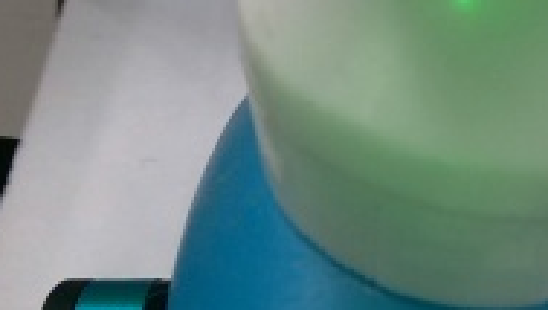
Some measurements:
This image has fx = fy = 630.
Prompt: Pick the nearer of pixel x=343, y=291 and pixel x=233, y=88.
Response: pixel x=343, y=291

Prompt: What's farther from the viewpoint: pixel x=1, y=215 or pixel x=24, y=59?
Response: pixel x=24, y=59

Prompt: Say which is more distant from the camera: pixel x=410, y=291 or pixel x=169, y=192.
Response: pixel x=169, y=192

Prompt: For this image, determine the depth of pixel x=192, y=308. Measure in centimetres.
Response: 7.5 cm

